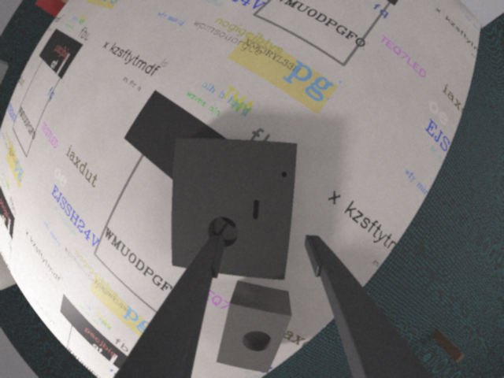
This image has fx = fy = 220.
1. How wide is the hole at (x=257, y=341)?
0.029 metres
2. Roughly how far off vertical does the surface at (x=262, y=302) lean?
0°
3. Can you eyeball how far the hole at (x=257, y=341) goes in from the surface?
0.012 metres
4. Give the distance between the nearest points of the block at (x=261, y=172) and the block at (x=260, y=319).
0.017 metres
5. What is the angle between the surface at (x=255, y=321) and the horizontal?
0°
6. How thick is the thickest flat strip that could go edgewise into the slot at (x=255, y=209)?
0.005 metres
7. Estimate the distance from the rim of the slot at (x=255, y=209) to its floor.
0.004 metres
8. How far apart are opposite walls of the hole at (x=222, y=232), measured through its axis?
0.029 metres
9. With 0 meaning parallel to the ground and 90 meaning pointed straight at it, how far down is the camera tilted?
84°
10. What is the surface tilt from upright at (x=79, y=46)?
90°
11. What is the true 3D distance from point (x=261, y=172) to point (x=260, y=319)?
0.134 metres
